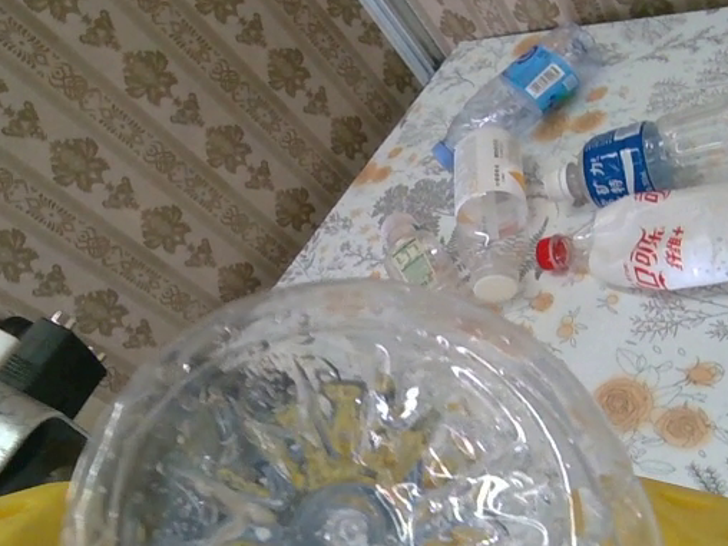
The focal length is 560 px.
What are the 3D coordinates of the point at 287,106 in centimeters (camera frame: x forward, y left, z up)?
(81.1, 11.1, 23.9)

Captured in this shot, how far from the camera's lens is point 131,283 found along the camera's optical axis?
2.426 feet

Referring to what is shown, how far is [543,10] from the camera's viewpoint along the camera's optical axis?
2.320 feet

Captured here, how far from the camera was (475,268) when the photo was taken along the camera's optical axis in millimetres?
496

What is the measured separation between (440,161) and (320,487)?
0.604 m

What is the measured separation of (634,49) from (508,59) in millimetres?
175

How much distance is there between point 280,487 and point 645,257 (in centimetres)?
40.3

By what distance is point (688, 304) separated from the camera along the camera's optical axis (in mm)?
406

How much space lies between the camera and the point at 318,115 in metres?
0.842

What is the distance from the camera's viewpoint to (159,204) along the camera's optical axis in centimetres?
74.0

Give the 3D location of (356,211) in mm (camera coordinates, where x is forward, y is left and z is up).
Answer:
(764, 11, 83)

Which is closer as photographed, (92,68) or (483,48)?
(92,68)

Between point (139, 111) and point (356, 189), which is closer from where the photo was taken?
point (139, 111)

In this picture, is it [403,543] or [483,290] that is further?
[483,290]

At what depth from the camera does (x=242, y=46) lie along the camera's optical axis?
0.756m

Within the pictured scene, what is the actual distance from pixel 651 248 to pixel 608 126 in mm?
200

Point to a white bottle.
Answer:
(677, 244)

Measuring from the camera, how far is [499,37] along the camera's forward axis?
78.4 cm
